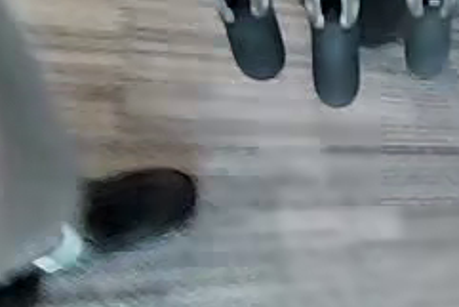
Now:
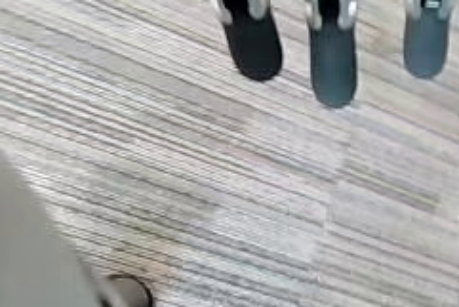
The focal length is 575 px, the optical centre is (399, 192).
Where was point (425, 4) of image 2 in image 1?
on the gripper
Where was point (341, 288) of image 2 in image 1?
[168, 49]
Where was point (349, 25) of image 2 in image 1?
on the gripper
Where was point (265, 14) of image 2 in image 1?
on the gripper
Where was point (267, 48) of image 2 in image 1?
on the gripper
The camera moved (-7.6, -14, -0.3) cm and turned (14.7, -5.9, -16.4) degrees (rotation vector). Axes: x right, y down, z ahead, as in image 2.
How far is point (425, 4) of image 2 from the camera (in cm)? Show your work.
Match in image 1: it moves with the camera, so can't triangulate
Estimated depth ≈ 15.0 cm
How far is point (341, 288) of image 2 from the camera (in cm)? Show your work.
Match in image 1: (168, 49)
Lens distortion: small
Without the rotation = (168, 49) rotated by (-14.7, 5.9, 16.4) degrees = (267, 153)
Disparity in y = 153 - 288 = -135 px
Pixels from centre = 153 - 192 = -39 px
Depth = (focal length × move down - pixels from centre × move ahead) / disparity = (575 × (-14) - (-39) × (-0.3)) / (-135) = (-8050 - 11.7) / (-135) = -8061.7 / (-135) = 59.7 cm
